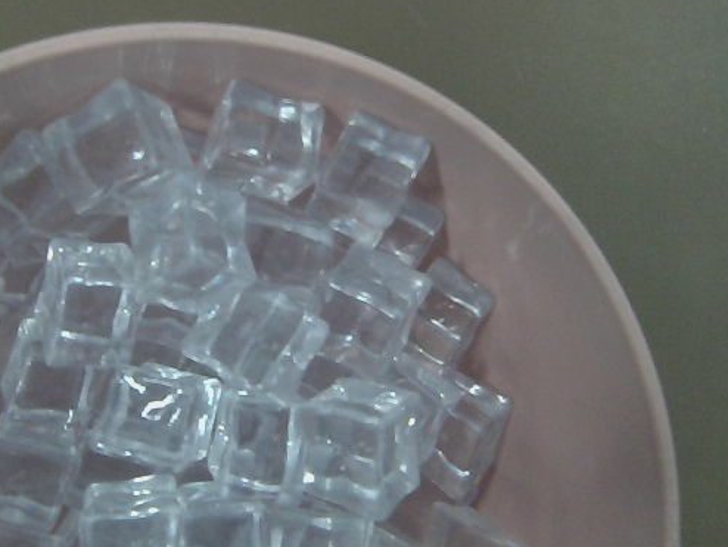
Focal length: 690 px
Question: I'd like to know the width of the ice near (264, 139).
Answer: about 2.6 cm

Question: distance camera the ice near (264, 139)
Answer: about 15.9 cm

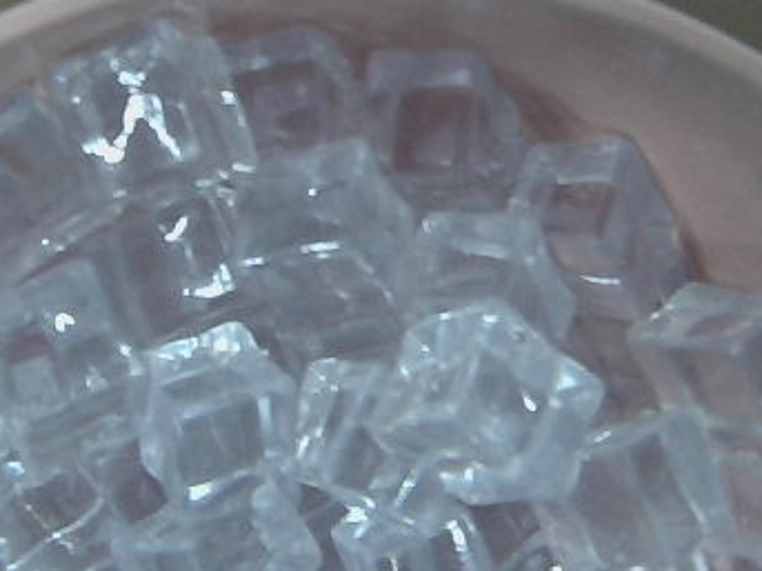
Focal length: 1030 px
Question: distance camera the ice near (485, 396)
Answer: about 15.9 cm

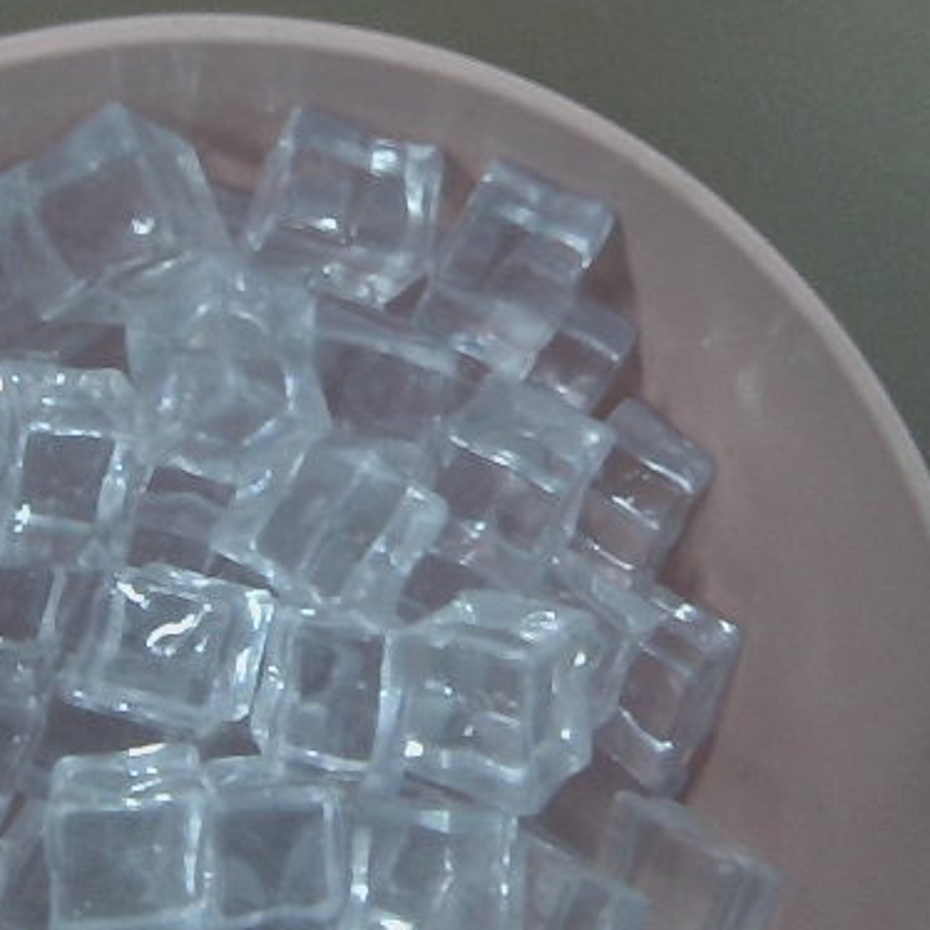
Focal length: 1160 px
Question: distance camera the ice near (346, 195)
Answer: about 16.7 cm

